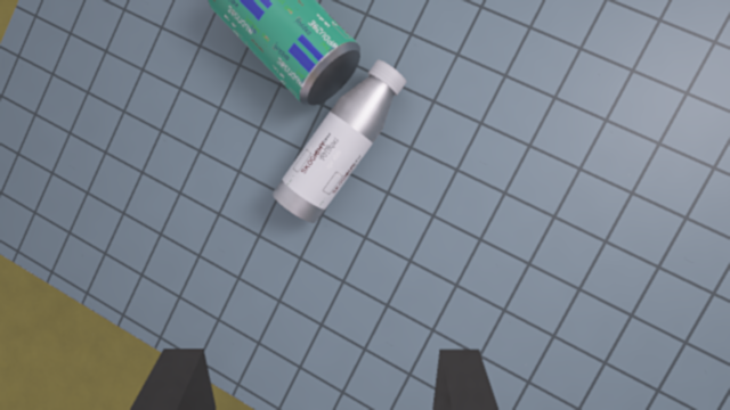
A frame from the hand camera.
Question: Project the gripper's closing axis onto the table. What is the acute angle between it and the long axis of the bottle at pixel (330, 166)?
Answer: 54°

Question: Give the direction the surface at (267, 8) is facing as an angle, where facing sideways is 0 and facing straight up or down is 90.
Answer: 89°

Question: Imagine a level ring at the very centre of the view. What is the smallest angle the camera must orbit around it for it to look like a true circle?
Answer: 9°

